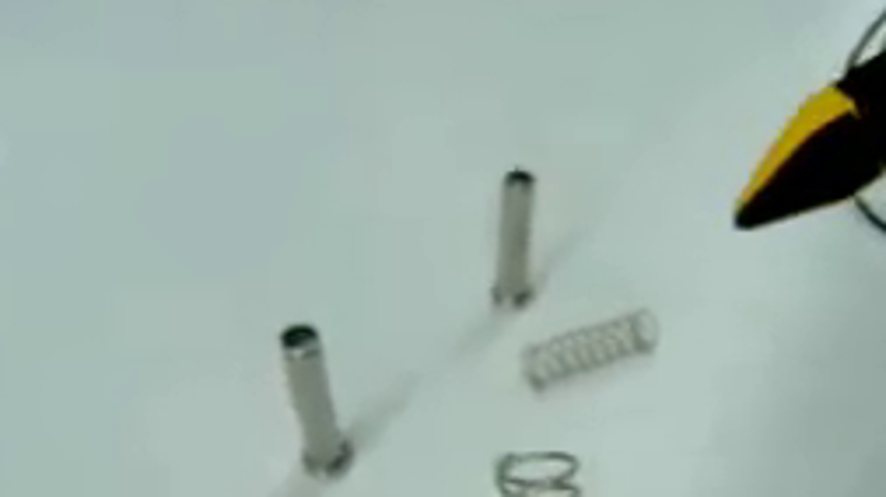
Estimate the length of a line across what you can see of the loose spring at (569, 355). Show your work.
Physical size: about 5.5 cm
Edges: (523, 372), (655, 325)
Apparent size = sqrt((655 - 523)^2 + (372 - 325)^2) = 140 px
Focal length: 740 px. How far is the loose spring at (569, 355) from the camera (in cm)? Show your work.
Distance from the camera = focal length * physical size / apparent size = 740 * 5.5 / 140 = 29.1 cm
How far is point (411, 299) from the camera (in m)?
0.30
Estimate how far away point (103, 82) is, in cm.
44.2
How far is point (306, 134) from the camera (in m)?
0.39
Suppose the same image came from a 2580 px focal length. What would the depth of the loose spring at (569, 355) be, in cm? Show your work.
Distance from the camera = focal length * physical size / apparent size = 2580 * 5.5 / 140 = 101.4 cm
